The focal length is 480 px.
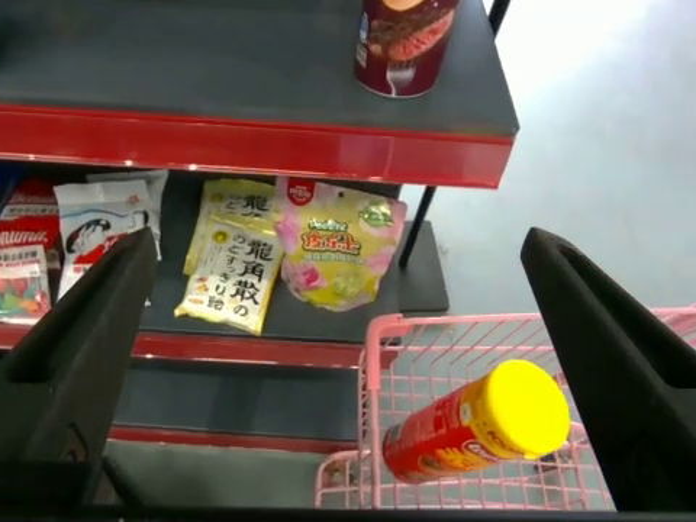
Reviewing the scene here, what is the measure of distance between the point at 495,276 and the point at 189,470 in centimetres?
101.6

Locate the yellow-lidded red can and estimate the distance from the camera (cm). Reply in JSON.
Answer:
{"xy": [476, 424], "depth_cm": 37.4}

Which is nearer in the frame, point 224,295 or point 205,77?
point 205,77

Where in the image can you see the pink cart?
[377, 380]

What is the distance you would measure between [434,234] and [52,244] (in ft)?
3.471

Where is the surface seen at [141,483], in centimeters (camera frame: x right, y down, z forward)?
(-46.4, 50.1, 101.8)

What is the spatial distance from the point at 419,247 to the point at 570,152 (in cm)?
77.8

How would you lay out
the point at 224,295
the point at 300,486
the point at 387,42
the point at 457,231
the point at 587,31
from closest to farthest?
the point at 387,42, the point at 224,295, the point at 300,486, the point at 457,231, the point at 587,31

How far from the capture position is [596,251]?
1584 mm

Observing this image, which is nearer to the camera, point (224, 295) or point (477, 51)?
point (477, 51)

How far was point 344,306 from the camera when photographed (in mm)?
717

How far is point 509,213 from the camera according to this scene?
63.97 inches

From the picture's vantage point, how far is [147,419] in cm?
99.3

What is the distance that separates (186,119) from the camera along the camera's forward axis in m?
0.331

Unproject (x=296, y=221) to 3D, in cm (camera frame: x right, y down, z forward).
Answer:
(-7.0, -5.1, 62.5)

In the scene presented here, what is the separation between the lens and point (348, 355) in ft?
2.323

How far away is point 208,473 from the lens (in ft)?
3.428

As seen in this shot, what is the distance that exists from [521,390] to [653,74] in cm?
226.9

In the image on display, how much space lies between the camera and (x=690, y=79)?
2.131 metres
